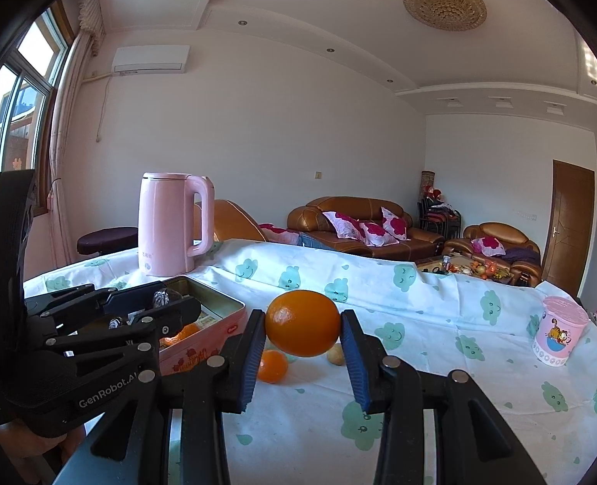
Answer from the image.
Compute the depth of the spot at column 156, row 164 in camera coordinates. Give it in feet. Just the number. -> 6.2
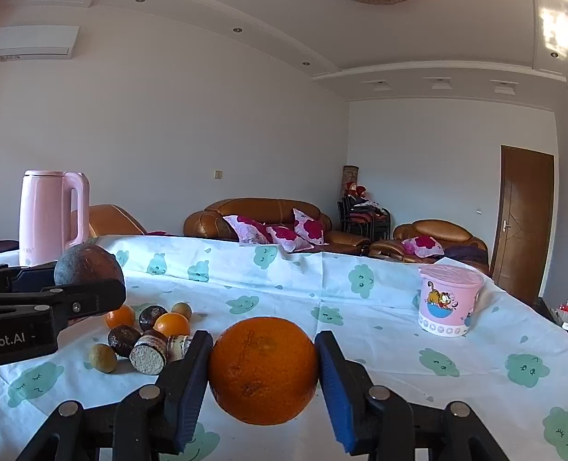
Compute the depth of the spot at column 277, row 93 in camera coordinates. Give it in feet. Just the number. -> 11.4
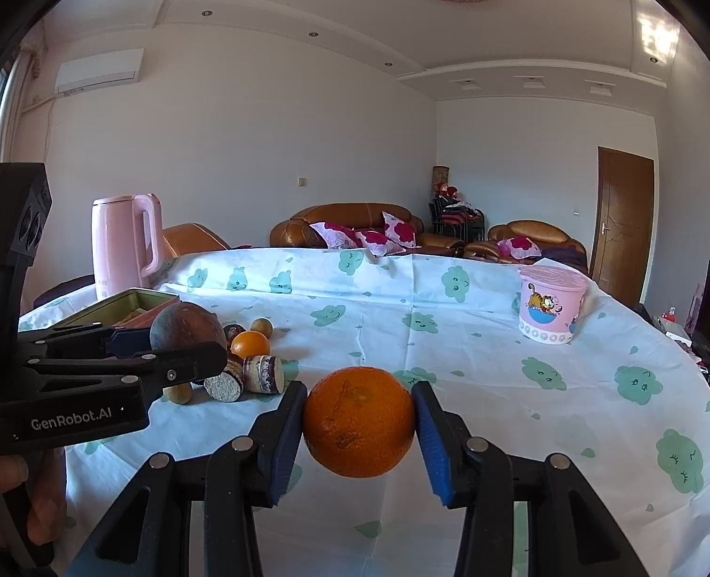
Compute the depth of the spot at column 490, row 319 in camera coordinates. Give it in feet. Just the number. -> 1.2
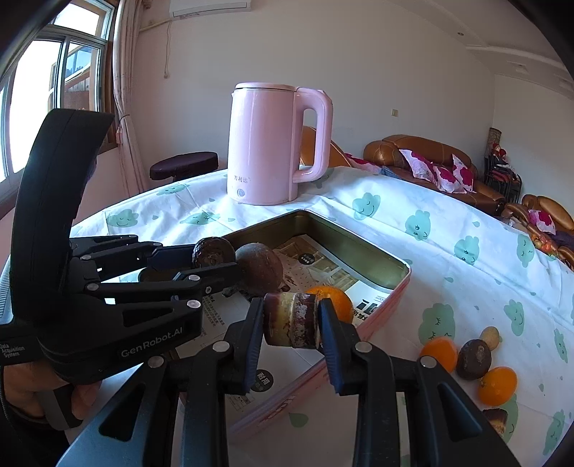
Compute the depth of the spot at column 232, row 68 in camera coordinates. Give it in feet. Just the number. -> 5.0
